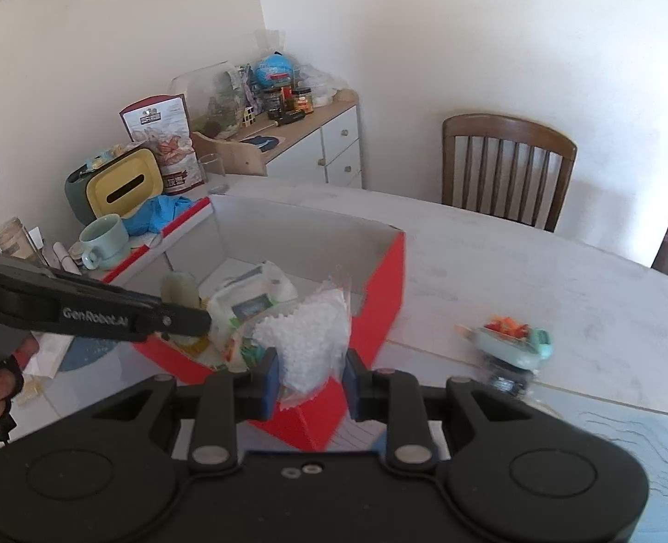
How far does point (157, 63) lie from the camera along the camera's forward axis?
29.11 inches

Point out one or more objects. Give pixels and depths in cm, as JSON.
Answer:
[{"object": "light green mug", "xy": [101, 237], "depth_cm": 47.3}, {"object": "yellow-fronted tissue holder", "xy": [110, 187], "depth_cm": 56.3}, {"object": "open box", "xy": [385, 284], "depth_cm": 32.2}, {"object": "pale marble bench", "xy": [527, 256], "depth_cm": 45.9}]

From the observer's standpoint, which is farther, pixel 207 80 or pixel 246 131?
pixel 246 131

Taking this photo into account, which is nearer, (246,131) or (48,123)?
(48,123)

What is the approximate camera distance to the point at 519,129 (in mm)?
903

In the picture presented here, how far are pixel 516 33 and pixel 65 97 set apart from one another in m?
1.256

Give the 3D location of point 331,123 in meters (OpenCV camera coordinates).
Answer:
(-0.004, -0.460, 0.999)

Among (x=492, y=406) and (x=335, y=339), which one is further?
(x=335, y=339)

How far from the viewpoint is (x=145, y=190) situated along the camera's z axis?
2.112 ft

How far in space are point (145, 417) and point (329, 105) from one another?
1199 millimetres

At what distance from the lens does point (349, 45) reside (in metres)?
1.022

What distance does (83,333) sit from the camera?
121 mm

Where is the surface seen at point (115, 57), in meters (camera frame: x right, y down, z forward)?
(-0.545, -0.552, 0.615)

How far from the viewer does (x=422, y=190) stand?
1.277 m

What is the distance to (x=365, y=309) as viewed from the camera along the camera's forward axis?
284mm

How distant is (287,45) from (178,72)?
1.583ft

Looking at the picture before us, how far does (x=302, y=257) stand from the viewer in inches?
17.20

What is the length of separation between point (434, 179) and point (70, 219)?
1.191 metres
